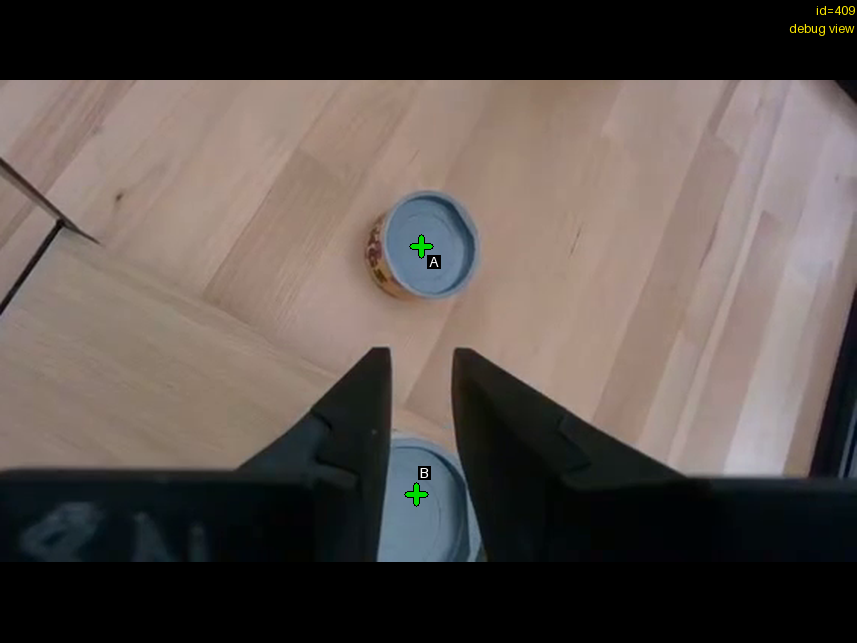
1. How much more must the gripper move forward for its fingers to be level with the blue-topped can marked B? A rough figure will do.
Approximately 40mm
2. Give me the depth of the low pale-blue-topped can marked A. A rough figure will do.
Approximately 296mm
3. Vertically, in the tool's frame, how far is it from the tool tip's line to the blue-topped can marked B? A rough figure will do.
72mm down
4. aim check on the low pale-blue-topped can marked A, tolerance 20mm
Nope
